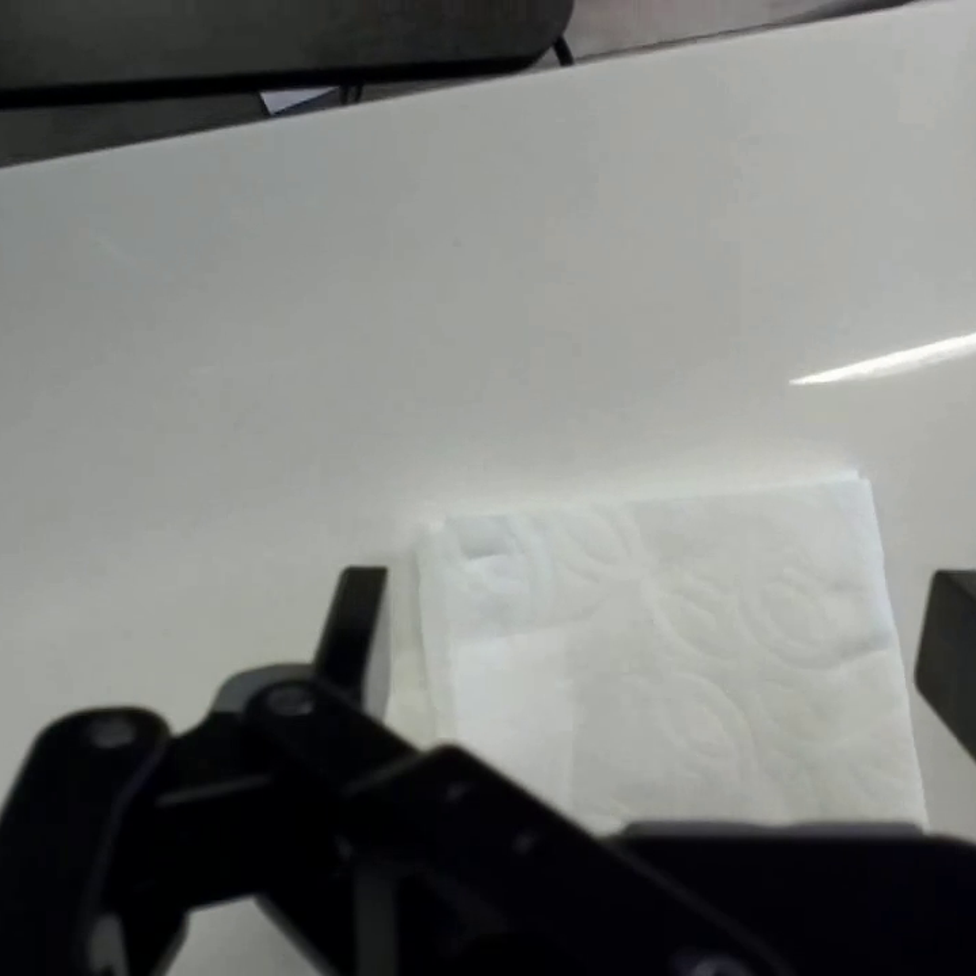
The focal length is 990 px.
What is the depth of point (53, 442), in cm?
21.8
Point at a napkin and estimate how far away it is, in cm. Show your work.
Pixel: (716, 636)
Opposite edges: (428, 694), (899, 647)
Span in pixels = √((899 - 428)² + (694 - 647)²) = 473 px
Physical span ≈ 12.7 cm
Distance from the camera = focal length · physical span / span in pixels = 990 · 12.7 / 473 = 26.6 cm
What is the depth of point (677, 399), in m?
0.25
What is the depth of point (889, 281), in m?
0.27
